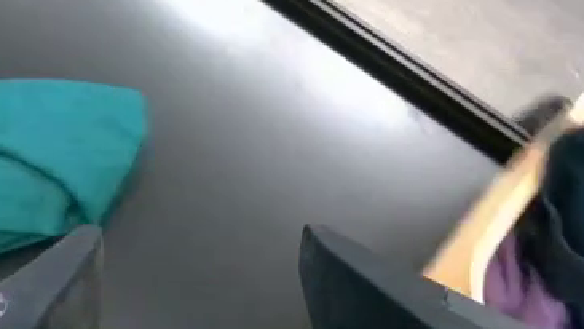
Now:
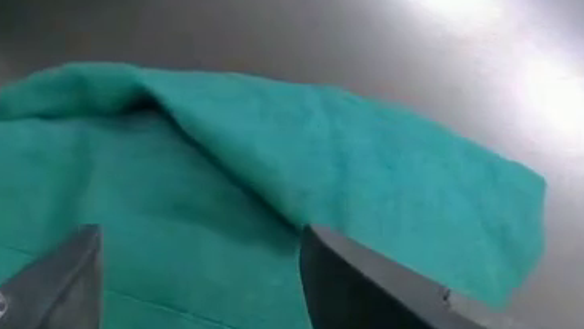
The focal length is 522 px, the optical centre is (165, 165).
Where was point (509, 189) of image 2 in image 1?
[122, 103]
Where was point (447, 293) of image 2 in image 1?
on the gripper
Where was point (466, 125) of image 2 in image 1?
[113, 81]
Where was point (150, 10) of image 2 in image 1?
out of view
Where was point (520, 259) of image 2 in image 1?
[138, 139]
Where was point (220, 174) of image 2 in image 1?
out of view
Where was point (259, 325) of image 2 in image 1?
out of view
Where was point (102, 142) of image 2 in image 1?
out of view
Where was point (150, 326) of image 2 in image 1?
out of view
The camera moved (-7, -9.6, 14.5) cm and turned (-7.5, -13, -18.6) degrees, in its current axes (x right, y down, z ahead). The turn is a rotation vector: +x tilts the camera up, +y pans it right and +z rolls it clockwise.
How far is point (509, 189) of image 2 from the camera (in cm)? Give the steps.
In image 1: (122, 103)
Lens distortion: small
With the camera's turn undone = (122, 103) rotated by (7.5, 13, 18.6) degrees = (274, 41)
Disparity in x = 274 − 509 = -235 px
Pixels from centre = 274 − 165 = 109 px
Depth = (focal length × move right − pixels from centre × move ahead) / disparity = (522 × (-7) − 109 × 14.5) / (-235) = (-3654 − 1580.5) / (-235) = -5234.5 / (-235) = 22.3 cm
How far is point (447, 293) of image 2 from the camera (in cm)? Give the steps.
In image 1: it moves with the camera, so can't triangulate
Depth by eye ≈ 7.4 cm
